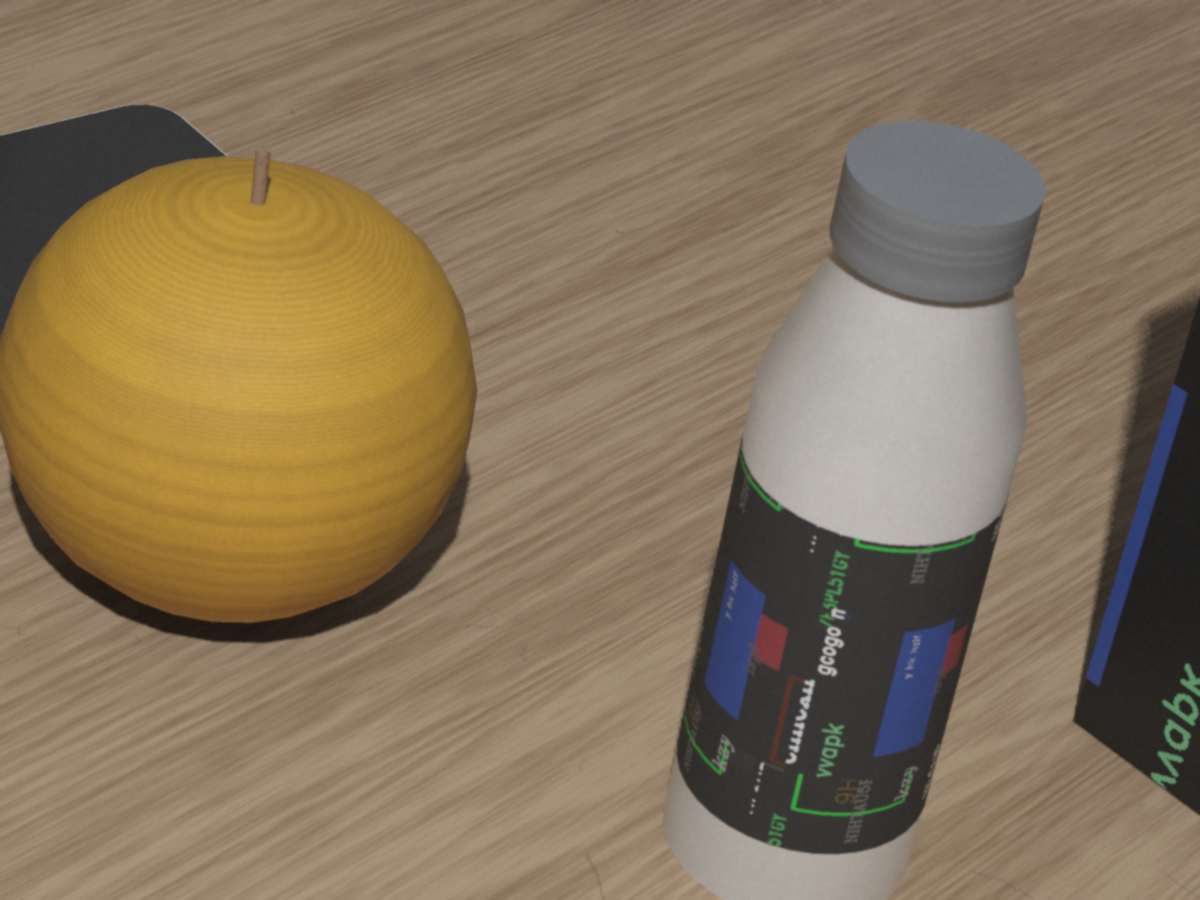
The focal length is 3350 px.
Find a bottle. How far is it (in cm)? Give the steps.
Pixel: (859, 527)
Opposite edges: (731, 488), (994, 546)
Apparent span = sqrt((994 - 731)^2 + (546 - 488)^2) = 269 px
True span ≈ 4.2 cm
Distance from the camera = focal length * true span / apparent span = 3350 * 4.2 / 269 = 52.3 cm
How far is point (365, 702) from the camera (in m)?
0.580
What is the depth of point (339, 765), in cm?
56.6
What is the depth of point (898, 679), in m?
0.524
